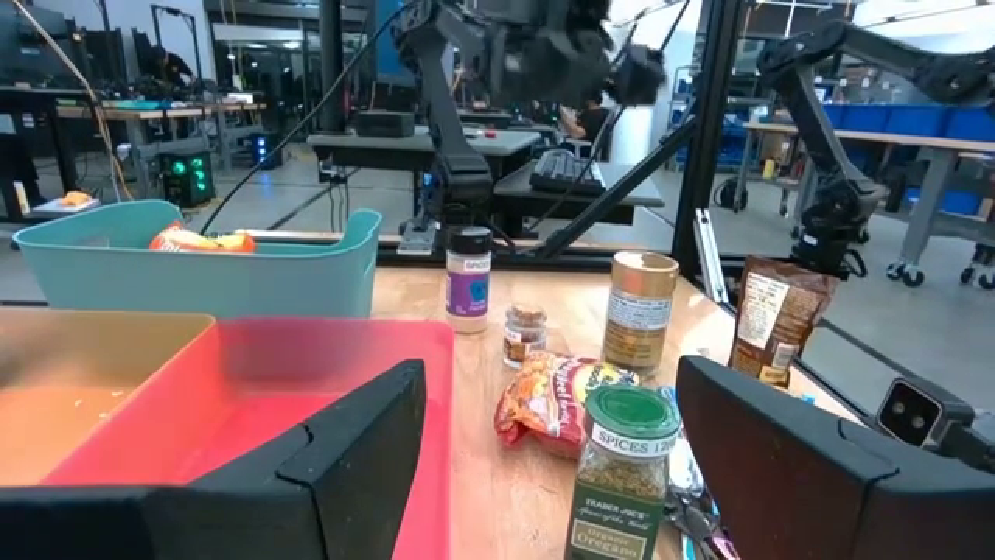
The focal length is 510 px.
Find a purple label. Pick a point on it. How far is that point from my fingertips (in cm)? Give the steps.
Where the fingertips would meet: at (548, 373), depth ≈ 11.0 cm
Purple label: at (464, 285), depth ≈ 53.0 cm
Forward = object depth - fingertip depth = 53.0 - 11.0 = 42.0 cm
Right of the fingertips ≈ -5.0 cm
Down from the fingertips ≈ -1.9 cm
Total distance = √(forward² + right² + down²) = √(42.0² + (-5.0)² + (-1.9)²) = 42.3 cm
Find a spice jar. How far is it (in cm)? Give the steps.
Position in the image: (630, 419)
Edge pixels: (579, 469), (665, 481)
Apparent size = √((665 - 579)² + (481 - 469)²) = 87 px
Physical size ≈ 3.8 cm
Depth = focal length × physical size / apparent size = 510 × 3.8 / 87 = 22.3 cm
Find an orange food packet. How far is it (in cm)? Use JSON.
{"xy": [174, 234], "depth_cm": 49.5}
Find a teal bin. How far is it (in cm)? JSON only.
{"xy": [95, 265], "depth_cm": 37.2}
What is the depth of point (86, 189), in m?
3.831
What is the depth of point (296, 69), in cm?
492.8
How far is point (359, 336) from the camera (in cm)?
40.3
